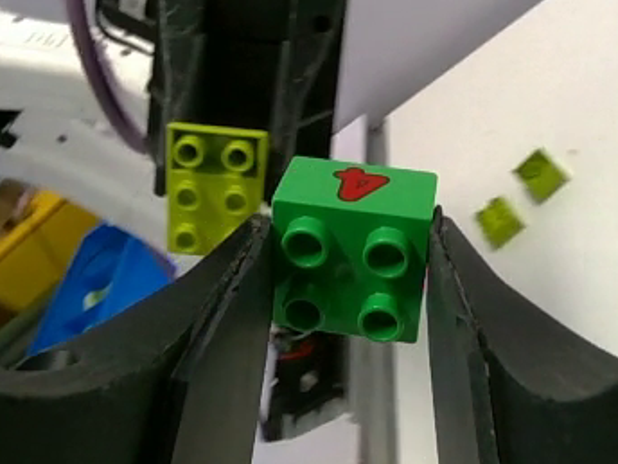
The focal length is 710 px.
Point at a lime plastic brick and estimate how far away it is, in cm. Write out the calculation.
Position in the image: (216, 166)
Edges: (168, 187), (261, 194)
Apparent size = √((261 − 168)² + (194 − 187)²) = 93 px
Physical size ≈ 3.2 cm
Distance from the camera = focal length × physical size ÷ apparent size = 710 × 3.2 ÷ 93 = 24.4 cm
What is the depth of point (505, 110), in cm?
71.7
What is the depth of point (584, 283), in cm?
51.2
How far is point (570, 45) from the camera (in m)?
0.70
